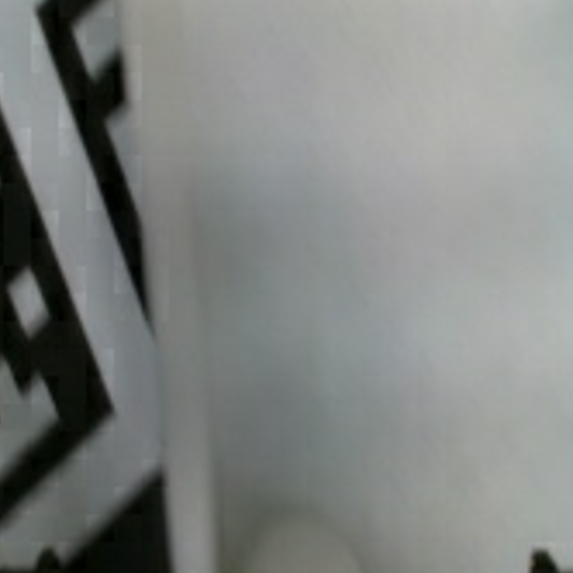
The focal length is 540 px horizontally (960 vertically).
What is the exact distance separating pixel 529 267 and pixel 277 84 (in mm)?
63

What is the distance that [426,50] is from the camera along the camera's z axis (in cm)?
12.3

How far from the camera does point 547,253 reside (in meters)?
0.129

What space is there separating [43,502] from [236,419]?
0.048 m

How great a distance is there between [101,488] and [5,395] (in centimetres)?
2.6

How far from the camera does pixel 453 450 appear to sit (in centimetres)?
13.4

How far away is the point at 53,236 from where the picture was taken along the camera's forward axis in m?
0.122

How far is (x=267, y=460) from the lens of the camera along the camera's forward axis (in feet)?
0.433

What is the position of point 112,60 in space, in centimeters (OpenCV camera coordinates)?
(-3.8, -2.8, 11.9)

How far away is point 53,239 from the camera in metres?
0.122

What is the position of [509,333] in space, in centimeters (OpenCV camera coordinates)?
(5.2, 0.6, 13.1)

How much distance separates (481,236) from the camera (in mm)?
128

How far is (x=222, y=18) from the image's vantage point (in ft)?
0.392

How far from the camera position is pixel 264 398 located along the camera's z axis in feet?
0.427

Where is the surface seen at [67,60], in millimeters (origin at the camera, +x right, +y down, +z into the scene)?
(-48, -28, 118)

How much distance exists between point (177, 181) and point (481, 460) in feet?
0.268

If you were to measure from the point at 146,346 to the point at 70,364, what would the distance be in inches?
0.71
